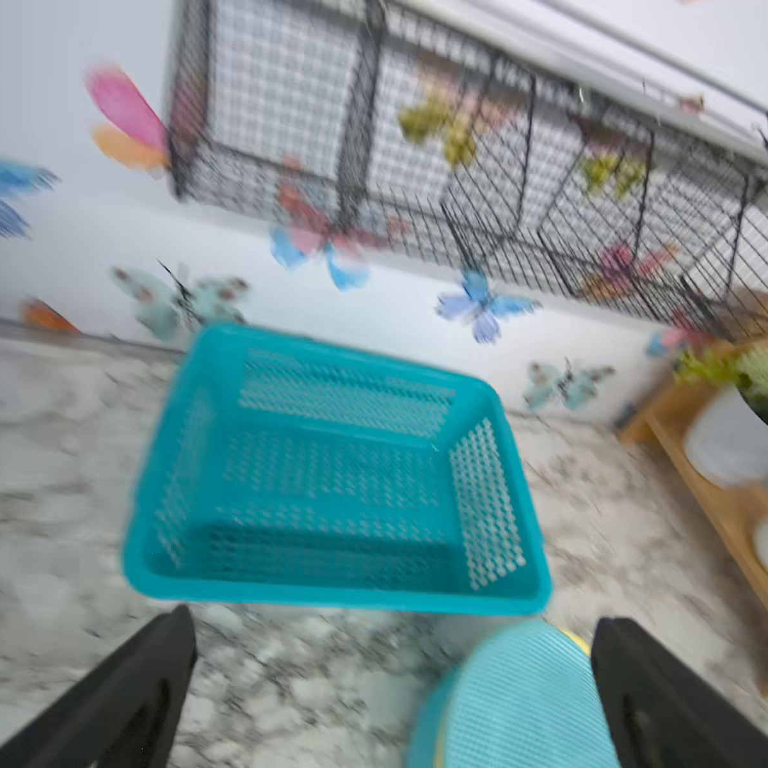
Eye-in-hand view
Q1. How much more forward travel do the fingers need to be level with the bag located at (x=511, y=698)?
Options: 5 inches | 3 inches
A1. 5 inches

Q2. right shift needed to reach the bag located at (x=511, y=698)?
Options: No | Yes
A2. Yes

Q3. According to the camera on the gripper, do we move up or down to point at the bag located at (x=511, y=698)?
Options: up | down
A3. down

